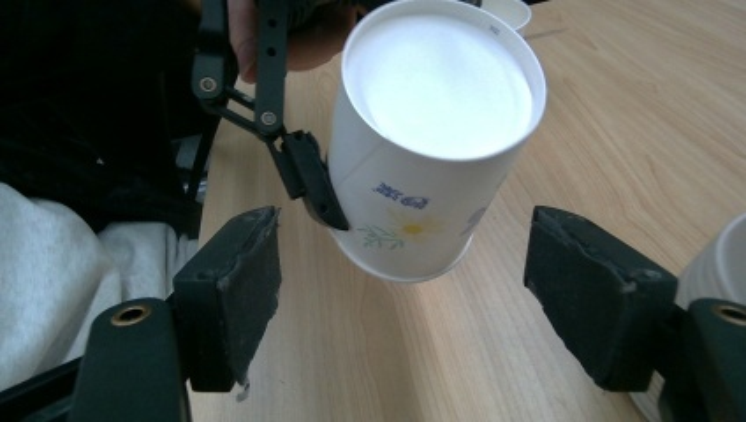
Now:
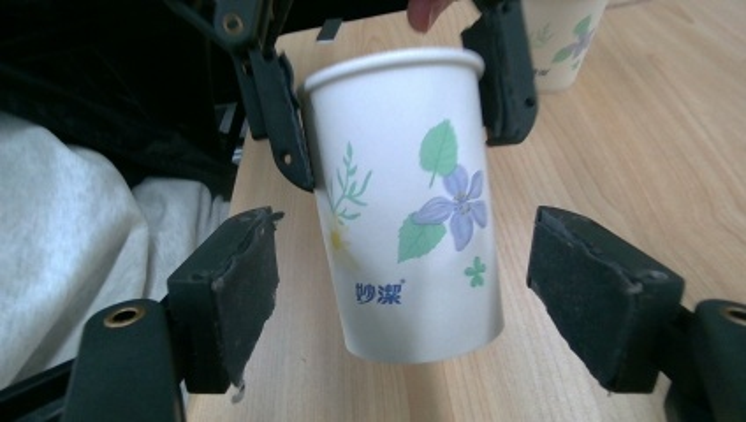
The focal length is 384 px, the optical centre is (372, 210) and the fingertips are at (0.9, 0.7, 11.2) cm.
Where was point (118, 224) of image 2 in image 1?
[90, 272]
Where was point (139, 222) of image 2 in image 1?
[110, 268]
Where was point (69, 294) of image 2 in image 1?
[46, 344]
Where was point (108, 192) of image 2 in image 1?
[76, 242]
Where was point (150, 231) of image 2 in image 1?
[121, 275]
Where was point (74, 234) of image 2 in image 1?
[46, 286]
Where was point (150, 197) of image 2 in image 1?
[116, 242]
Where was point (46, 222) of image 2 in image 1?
[15, 276]
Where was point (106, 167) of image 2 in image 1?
[71, 217]
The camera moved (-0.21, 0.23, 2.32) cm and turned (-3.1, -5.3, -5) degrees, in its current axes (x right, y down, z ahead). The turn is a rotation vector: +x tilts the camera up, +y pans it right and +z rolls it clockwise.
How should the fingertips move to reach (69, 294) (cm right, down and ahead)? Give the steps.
In image 1: (46, 344)
Lens distortion: small
Without the rotation = (46, 344) rotated by (3.1, 5.3, 5) degrees = (98, 288)
Parallax in x = 98 − 69 = 29 px
Pixels from centre = 98 − 372 = -274 px
Depth = (focal length × move right − pixels from centre × move ahead) / parallax = (384 × (-0.21) − (-274) × 2.32) / 29 = (-80.64 − (-635.68)) / 29 = 555.04 / 29 = 19.1 cm
Right of the camera = (x − centre x) × depth / focal length = (69 − 372) × 19.1 / 384 = -15.1 cm
Down from the camera = (y − centre y) × depth / focal length = (294 − 210) × 19.1 / 384 = 4.2 cm
From the fingertips = (right, down, depth) − fingertips = (-15.1, 4.2, 19.1) − (0.9, 0.7, 11.2) = (-16.0, 3.5, 7.9) cm
If I closed now, would that point be between the fingertips? no
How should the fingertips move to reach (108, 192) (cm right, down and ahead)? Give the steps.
In image 1: (76, 242)
Lens distortion: small
Without the rotation = (76, 242) rotated by (3.1, 5.3, 5) degrees = (129, 197)
Parallax in x = 129 − 108 = 21 px
Pixels from centre = 129 − 372 = -243 px
Depth = (focal length × move right − pixels from centre × move ahead) / parallax = (384 × (-0.21) − (-243) × 2.32) / 21 = (-80.64 − (-563.76)) / 21 = 483.12 / 21 = 23.0 cm
Right of the camera ≈ -16.0 cm
Down from the camera ≈ -1.1 cm
From the fingertips = (right, down, depth) − fingertips = (-16.0, -1.1, 23.0) − (0.9, 0.7, 11.2) = (-16.9, -1.8, 11.8) cm
If I closed now, would that point be between the fingertips? no
